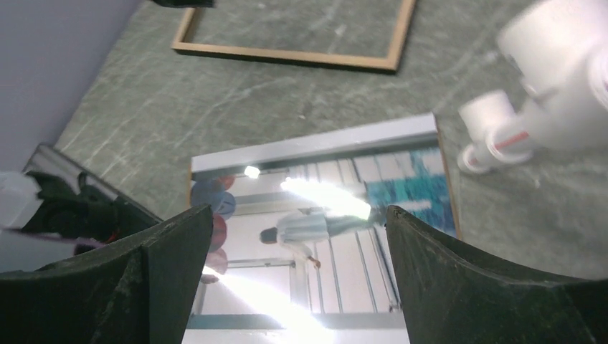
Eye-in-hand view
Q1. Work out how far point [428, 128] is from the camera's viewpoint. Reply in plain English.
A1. The depth of point [428, 128] is 42.8 centimeters.

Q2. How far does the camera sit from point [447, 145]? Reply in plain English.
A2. The z-distance from the camera to point [447, 145] is 41.9 centimeters.

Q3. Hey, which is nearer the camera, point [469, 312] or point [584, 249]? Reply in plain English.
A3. When point [469, 312] and point [584, 249] are compared by distance to the camera, the closer is point [469, 312].

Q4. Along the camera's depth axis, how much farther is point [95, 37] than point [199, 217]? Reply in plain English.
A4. The difference in camera distance, point [95, 37] minus point [199, 217], is 54.7 centimeters.

